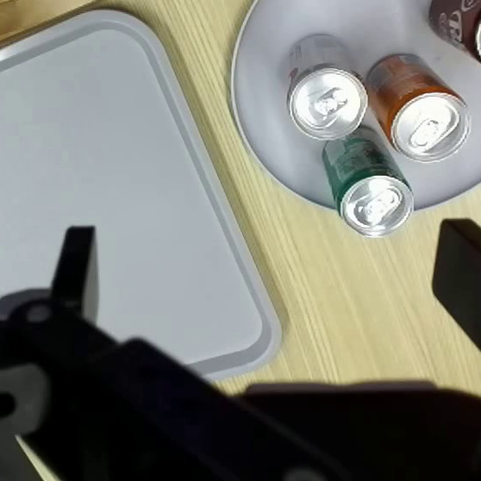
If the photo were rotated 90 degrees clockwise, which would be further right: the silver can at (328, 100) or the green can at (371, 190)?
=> the silver can
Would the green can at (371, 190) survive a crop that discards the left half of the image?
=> yes
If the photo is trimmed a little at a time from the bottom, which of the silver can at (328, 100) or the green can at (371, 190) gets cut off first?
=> the green can
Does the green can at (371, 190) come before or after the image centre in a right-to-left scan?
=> before
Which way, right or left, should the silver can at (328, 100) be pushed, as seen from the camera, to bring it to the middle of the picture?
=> left
